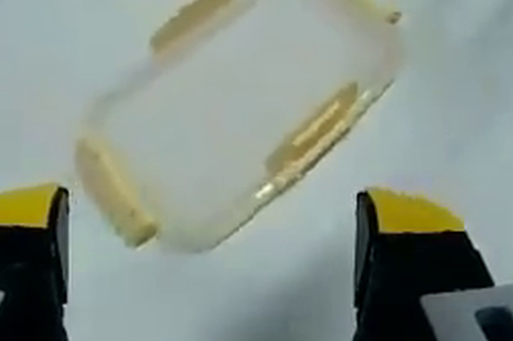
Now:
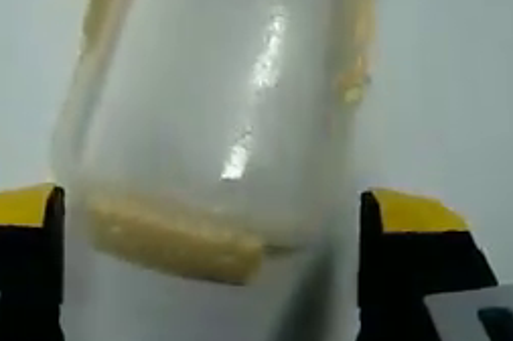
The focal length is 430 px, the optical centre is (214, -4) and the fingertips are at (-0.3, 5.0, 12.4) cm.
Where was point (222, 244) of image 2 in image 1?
[131, 207]
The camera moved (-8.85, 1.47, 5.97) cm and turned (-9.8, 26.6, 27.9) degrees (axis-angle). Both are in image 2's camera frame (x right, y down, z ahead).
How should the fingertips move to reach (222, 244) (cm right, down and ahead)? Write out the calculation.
Match in image 1: (131, 207)
Lens distortion: large, but it mostly cancels out here
Corrected for the turn = (131, 207) rotated by (9.8, -26.6, -27.9) degrees = (23, 213)
Disparity in x = 23 - 222 = -199 px
Pixels from centre = 23 - 214 = -191 px
Depth = (focal length * move right - pixels from centre * move ahead) / disparity = (430 * (-8.85) - (-191) * 5.97) / (-199) = (-3805.5 - (-1140.27)) / (-199) = -2665.23 / (-199) = 13.4 cm
Right of the camera ≈ 0.3 cm
Down from the camera ≈ 8.8 cm
Offset = (right, down, depth) - fingertips = (0.3, 8.8, 13.4) - (-0.3, 5.0, 12.4) = (0.6, 3.8, 1.0) cm
Between the fingers? no
